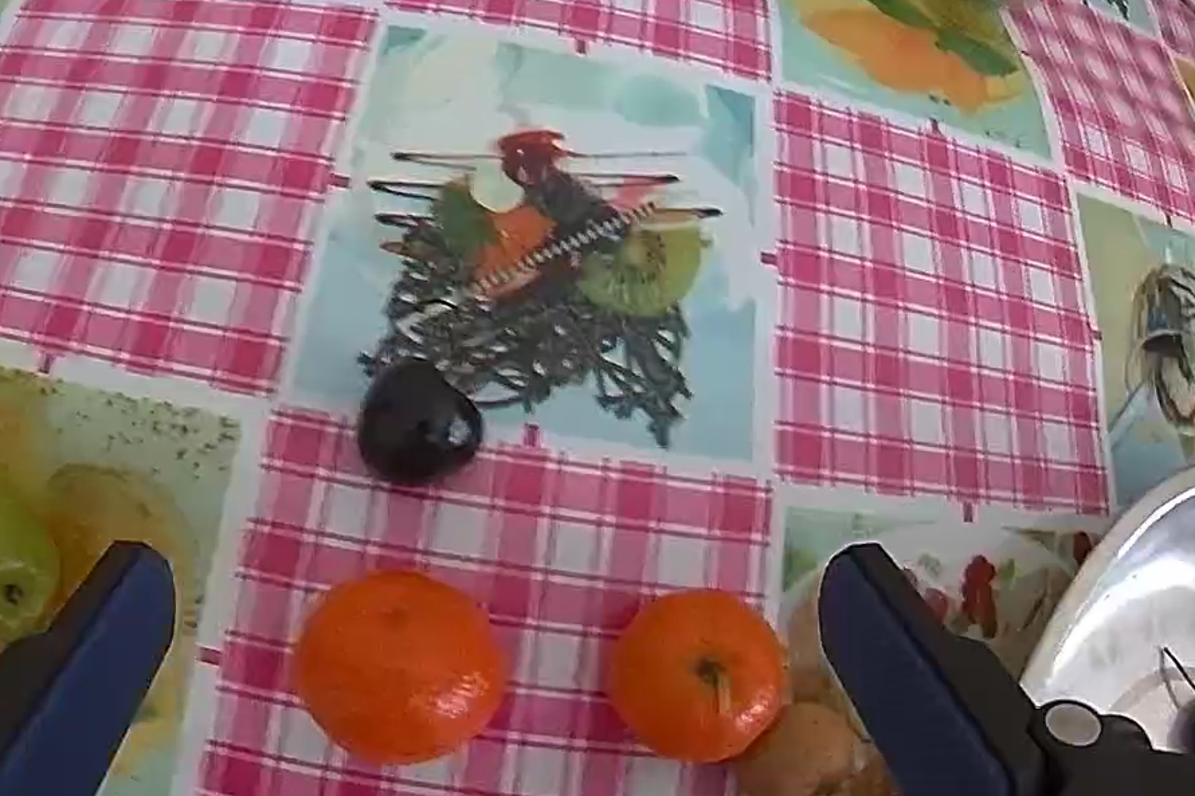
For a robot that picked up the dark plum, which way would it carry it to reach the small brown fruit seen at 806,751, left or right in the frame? right
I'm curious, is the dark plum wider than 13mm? yes
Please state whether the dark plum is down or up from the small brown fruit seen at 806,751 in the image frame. up
